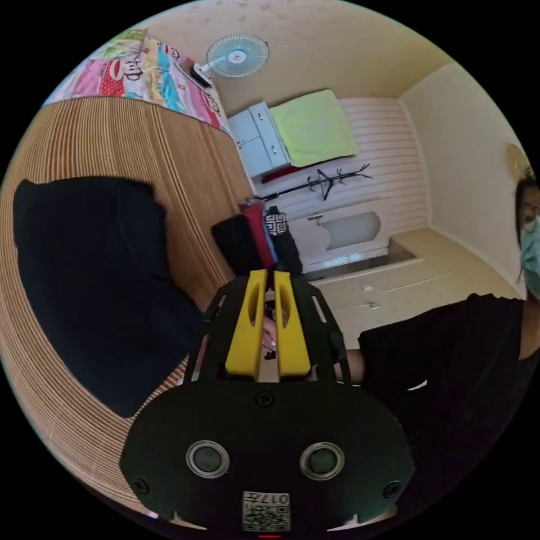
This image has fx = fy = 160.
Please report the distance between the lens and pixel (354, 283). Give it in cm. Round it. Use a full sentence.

Measured from the camera, pixel (354, 283) is 161 cm away.

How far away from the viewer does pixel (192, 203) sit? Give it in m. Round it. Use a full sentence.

Measured from the camera, pixel (192, 203) is 0.45 m away.

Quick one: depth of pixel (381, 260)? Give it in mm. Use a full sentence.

Along the camera's viewing axis, pixel (381, 260) is 2351 mm out.

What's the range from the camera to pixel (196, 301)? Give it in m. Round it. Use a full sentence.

Pixel (196, 301) lies at roughly 0.41 m from the camera.

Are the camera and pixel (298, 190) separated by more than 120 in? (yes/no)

No.

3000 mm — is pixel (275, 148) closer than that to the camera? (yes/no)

Yes.

